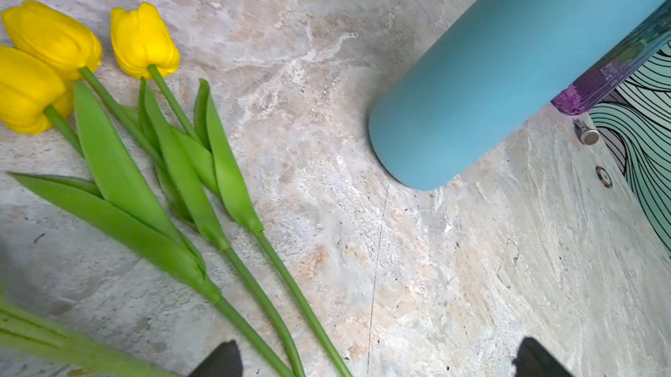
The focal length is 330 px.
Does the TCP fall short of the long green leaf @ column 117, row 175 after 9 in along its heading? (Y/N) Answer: N
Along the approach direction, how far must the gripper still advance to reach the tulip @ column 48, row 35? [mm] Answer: ~127 mm
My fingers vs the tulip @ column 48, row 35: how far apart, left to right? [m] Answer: 0.179 m to the left
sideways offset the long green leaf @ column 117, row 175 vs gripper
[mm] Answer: 137 mm to the left
